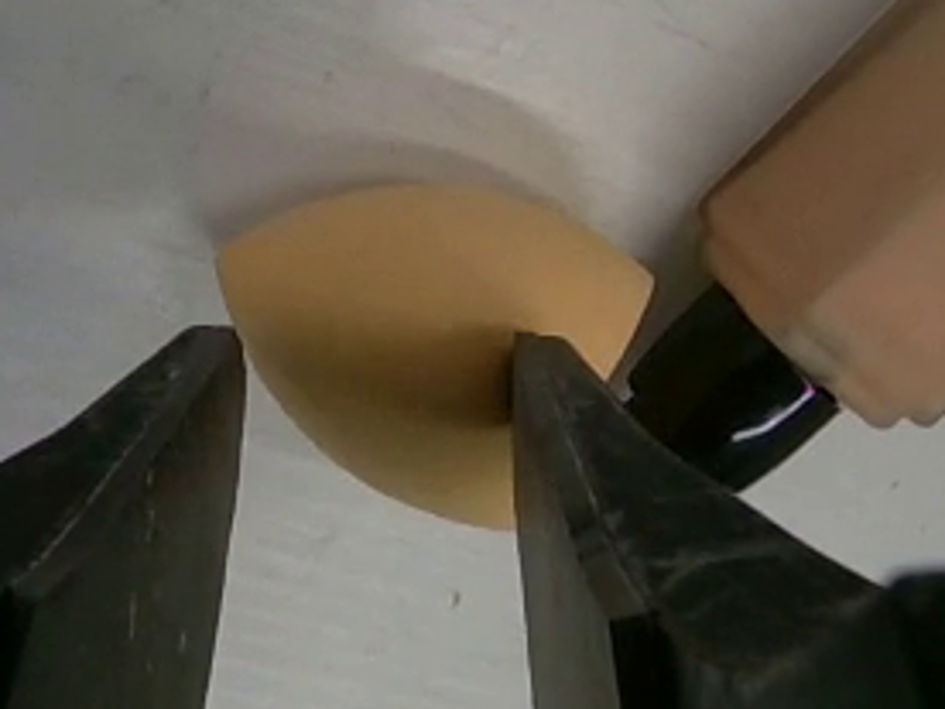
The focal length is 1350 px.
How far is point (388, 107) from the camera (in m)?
0.17
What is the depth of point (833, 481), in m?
0.22
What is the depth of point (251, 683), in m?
0.21
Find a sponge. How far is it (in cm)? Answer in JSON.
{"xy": [381, 299], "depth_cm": 16.1}
